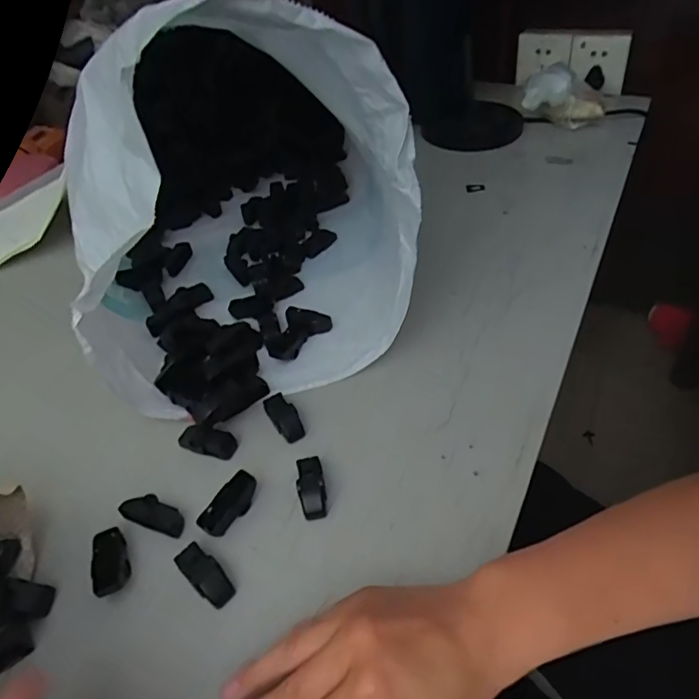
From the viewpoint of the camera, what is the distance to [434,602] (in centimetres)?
29.4

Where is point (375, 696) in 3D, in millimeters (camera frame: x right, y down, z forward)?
(12, 156, 249)

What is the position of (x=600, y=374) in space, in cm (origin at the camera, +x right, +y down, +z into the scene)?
(50.0, 4.9, 104.6)

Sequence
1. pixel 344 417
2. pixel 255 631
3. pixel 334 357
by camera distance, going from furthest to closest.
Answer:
pixel 334 357, pixel 344 417, pixel 255 631

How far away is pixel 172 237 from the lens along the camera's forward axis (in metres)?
0.663

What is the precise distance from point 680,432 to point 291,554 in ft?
3.175

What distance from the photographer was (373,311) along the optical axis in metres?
0.481

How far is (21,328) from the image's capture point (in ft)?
1.945

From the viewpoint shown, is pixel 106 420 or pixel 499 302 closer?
pixel 106 420

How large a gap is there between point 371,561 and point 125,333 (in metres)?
0.305

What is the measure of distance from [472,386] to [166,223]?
448 millimetres

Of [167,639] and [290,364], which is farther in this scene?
[290,364]

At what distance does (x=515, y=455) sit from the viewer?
0.398 m

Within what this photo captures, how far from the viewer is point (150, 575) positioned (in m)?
0.369

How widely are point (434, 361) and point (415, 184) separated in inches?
6.12

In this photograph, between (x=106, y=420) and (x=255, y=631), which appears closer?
(x=255, y=631)

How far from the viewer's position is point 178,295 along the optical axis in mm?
558

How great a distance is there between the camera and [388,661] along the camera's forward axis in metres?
0.259

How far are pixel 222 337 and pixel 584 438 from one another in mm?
814

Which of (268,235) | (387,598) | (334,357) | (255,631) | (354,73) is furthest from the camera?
(268,235)

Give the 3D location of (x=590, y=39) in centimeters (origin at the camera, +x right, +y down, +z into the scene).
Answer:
(38.6, -49.7, 82.1)

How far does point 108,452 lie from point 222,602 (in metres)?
0.166

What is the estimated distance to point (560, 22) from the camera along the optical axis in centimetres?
80.3
